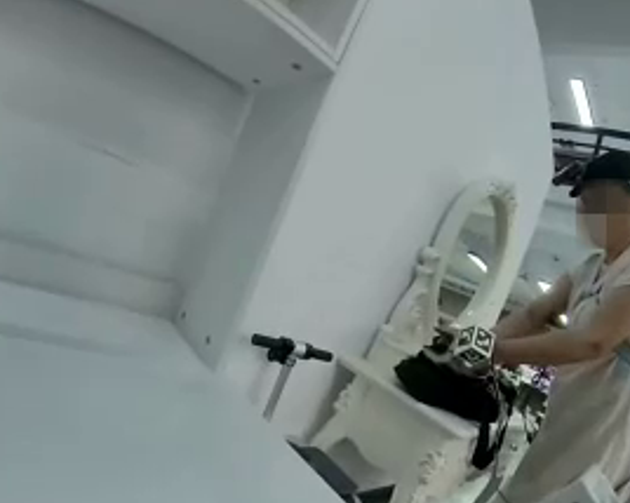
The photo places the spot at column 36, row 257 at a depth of 507 millimetres.
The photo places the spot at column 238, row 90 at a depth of 707 millimetres.
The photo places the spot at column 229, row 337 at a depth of 523 millimetres.
